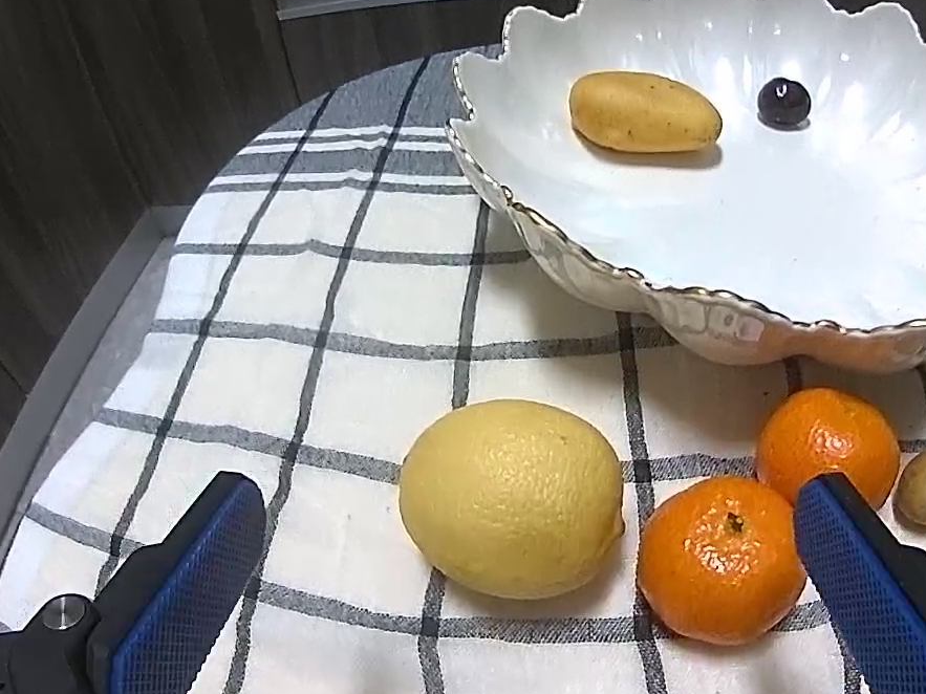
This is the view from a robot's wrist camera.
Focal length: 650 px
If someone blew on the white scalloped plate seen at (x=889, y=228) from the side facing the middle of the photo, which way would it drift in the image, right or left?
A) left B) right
B
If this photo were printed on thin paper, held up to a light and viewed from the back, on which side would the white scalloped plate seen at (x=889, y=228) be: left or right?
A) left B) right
A
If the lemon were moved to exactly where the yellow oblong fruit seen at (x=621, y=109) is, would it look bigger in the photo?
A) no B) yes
A
